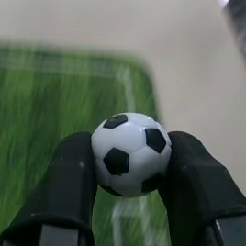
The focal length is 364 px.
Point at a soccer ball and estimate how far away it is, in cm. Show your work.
Pixel: (129, 153)
Edge pixels: (131, 113), (131, 196)
Apparent span = 196 − 113 = 83 px
Actual span ≈ 2.1 cm
Depth = focal length × actual span ÷ apparent span = 364 × 2.1 ÷ 83 = 9.2 cm
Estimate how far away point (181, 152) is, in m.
0.083
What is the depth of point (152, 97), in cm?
16.0
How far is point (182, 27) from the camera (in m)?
0.196
